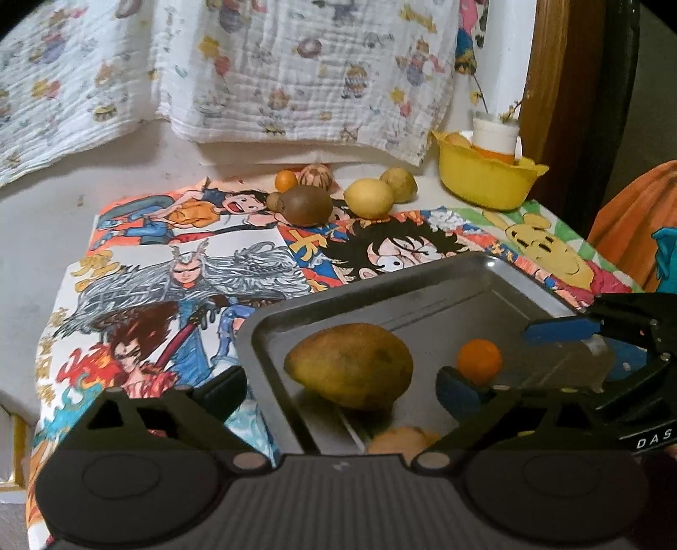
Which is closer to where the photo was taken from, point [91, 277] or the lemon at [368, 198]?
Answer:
point [91, 277]
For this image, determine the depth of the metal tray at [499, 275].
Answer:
approximately 32.9 cm
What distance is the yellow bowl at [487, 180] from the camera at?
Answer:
approximately 43.9 cm
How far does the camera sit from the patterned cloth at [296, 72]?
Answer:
approximately 35.4 cm
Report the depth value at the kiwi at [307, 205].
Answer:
approximately 34.7 cm
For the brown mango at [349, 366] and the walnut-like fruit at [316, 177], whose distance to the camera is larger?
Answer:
the walnut-like fruit
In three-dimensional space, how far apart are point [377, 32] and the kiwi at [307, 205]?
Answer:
approximately 30.9 cm
